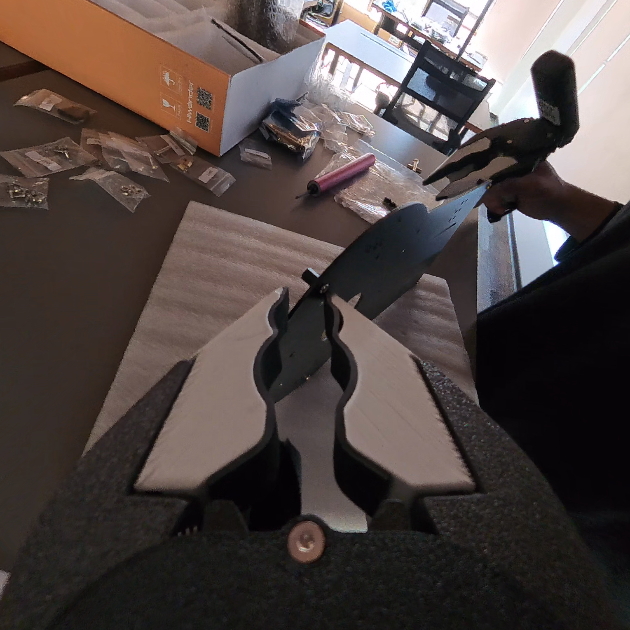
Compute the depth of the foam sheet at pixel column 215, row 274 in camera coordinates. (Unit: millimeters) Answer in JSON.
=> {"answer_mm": 298}
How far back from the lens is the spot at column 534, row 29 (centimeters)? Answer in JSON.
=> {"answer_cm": 453.7}
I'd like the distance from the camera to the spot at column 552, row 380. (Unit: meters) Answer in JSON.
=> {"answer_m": 0.285}
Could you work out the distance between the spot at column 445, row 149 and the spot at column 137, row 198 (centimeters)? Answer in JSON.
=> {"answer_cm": 235.5}
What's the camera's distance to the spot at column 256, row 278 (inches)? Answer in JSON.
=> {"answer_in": 12.3}
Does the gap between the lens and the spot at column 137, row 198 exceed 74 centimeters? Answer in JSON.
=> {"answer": false}
